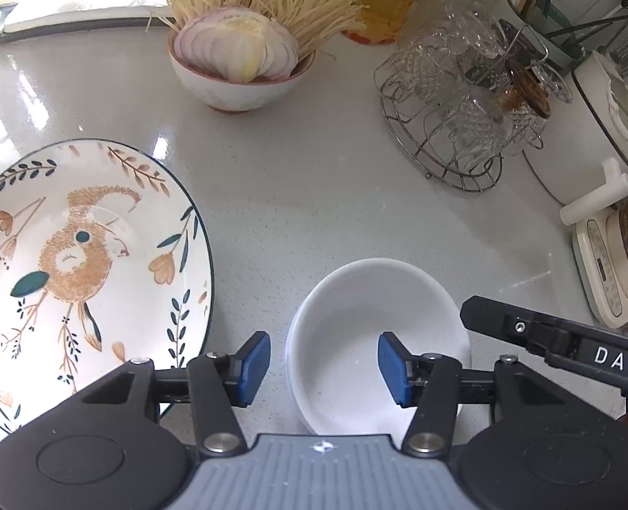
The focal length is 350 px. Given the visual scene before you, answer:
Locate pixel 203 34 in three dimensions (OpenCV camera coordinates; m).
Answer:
(-0.075, -0.148, 0.191)

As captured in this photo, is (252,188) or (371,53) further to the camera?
(371,53)

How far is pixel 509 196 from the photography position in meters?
0.37

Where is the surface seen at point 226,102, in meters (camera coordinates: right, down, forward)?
(-0.067, -0.115, 0.241)

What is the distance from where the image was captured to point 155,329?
0.18 meters

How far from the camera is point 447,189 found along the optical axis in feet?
1.10

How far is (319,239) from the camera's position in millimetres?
269

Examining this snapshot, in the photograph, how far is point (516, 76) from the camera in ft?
0.71

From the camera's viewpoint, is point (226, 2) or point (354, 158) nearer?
point (226, 2)

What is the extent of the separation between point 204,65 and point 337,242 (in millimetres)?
169

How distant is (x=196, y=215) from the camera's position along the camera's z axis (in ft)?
0.61

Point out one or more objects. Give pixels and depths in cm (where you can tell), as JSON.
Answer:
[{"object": "white pot", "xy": [594, 121], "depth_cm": 29.5}, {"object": "flower-and-bird plate", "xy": [80, 283], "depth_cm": 17.7}, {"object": "white bowl", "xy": [372, 316]}]

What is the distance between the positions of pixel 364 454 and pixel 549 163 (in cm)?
47.5

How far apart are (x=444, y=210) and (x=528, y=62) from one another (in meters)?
0.19

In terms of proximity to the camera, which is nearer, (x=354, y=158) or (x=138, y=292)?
(x=138, y=292)

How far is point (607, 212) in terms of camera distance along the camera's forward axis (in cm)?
40.6

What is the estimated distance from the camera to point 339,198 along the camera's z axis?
0.29 metres

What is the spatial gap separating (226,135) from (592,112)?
0.42 metres
